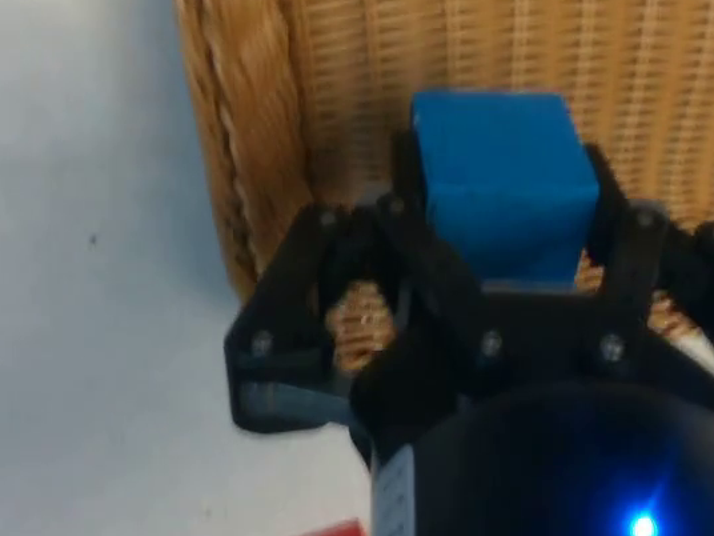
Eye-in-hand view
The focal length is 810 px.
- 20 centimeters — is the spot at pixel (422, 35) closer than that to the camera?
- no
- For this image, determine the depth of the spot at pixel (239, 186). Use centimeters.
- Close to 27.0 centimeters.
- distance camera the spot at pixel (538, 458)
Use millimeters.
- Depth: 111 millimeters.
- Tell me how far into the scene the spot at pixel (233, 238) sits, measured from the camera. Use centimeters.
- It's roughly 28.2 centimeters from the lens.
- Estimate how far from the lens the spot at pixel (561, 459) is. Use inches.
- I'd say 4.3 inches.
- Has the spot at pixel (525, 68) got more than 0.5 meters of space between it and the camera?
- no
